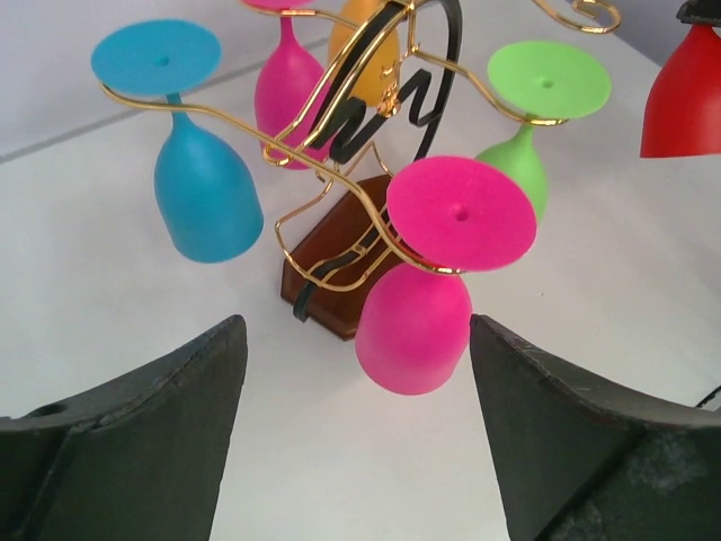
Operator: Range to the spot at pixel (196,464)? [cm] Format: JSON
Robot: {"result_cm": 10.3}
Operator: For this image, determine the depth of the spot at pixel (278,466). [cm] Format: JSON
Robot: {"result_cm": 41.0}
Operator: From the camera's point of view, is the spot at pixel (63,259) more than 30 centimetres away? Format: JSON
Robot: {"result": true}
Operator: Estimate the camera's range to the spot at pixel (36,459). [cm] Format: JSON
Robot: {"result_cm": 5.3}
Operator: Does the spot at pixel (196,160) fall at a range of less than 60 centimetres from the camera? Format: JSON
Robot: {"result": true}
